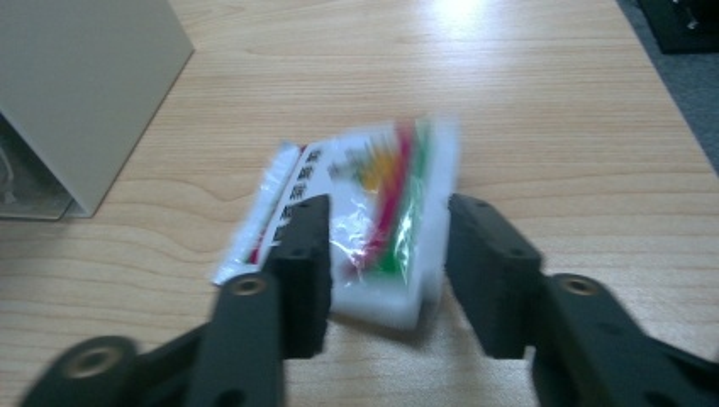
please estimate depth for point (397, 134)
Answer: 151 mm
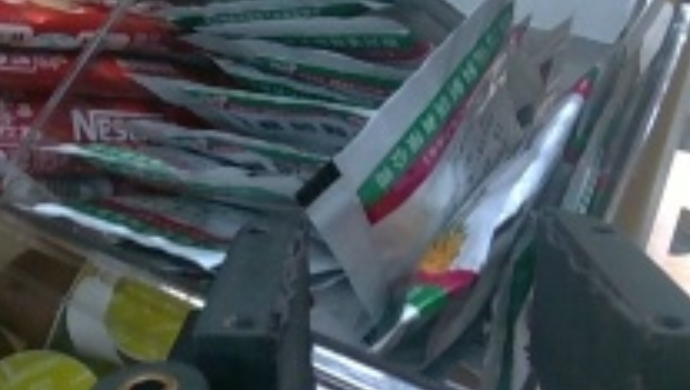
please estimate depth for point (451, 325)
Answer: 133 mm
